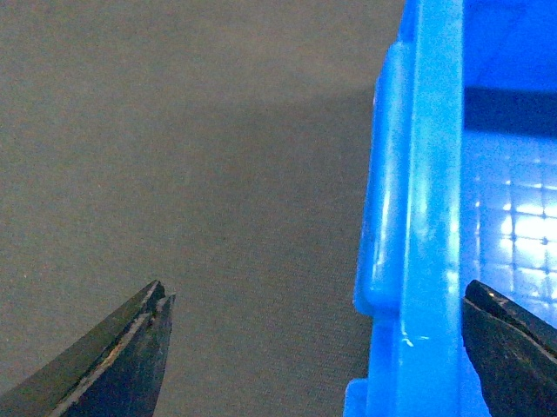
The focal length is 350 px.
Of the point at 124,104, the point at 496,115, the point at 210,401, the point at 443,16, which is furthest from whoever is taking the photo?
the point at 124,104

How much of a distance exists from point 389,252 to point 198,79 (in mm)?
305

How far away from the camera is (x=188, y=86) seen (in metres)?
0.336

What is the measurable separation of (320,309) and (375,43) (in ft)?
0.857

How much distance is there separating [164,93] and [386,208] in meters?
0.301

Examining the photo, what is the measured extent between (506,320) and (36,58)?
45.2cm

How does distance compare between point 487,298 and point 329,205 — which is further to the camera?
point 329,205

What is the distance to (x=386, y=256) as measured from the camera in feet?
0.300

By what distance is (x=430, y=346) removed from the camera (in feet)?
0.271

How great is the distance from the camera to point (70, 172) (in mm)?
303

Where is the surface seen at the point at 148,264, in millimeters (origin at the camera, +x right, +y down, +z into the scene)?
(-106, 37, 270)

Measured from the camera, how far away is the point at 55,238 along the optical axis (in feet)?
0.918

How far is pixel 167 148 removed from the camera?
31.1 cm

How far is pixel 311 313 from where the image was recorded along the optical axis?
25.1cm

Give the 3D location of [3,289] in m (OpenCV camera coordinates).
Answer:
(-0.215, 0.056, 0.266)

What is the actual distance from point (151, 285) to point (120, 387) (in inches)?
1.00

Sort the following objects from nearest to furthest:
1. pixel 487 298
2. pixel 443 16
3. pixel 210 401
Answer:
pixel 487 298 < pixel 443 16 < pixel 210 401

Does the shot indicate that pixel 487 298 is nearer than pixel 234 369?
Yes

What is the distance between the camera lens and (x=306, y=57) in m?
0.340

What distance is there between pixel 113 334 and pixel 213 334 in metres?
0.187

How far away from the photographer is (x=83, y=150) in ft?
1.021

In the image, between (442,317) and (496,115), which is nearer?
(442,317)

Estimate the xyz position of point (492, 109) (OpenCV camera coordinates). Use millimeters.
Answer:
(165, -86, 281)
